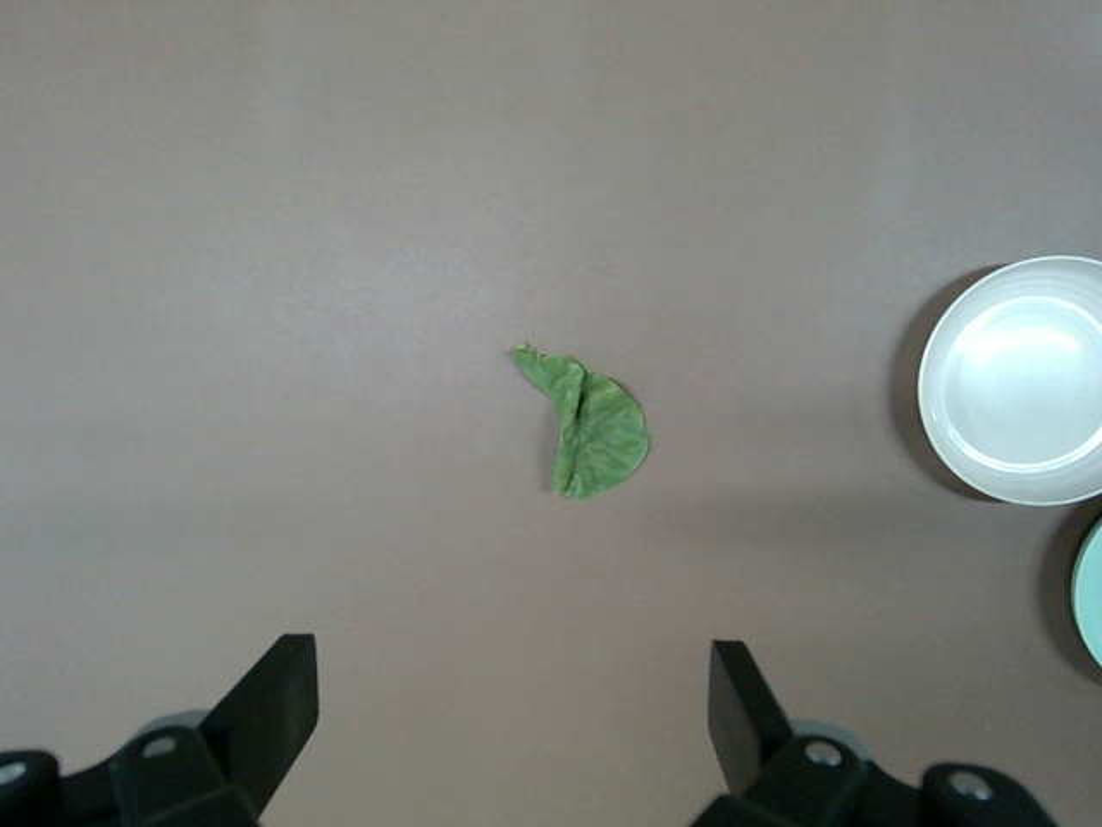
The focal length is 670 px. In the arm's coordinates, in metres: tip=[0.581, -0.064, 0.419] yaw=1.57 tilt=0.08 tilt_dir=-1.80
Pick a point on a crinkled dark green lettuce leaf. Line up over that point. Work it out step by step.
Crinkled dark green lettuce leaf: pixel (603, 429)
Going straight down, the gripper lands at: (585, 458)
Offset right in the image ≈ 0.017 m
Offset up in the image ≈ 0.025 m
Image right, in the arm's axes = (cos(yaw), sin(yaw)) = (cos(1.57), sin(1.57)) = (0.001, 1.000)
Image up, in the arm's axes = (-sin(yaw), cos(yaw)) = (-1.000, 0.001)
Move = offset right × image right + offset up × image up = 0.017 × (0.001, 1.000) + 0.025 × (-1.000, 0.001) = (-0.025, 0.017) m
Goal = tip + move = (0.581, -0.064) + (-0.025, 0.017) = (0.556, -0.047) m
Distance to move = √((-0.025)² + 0.017²) = 0.030 m
Lined up before the move (within 0.02 m)? 0.030 ≥ 0.02, so no
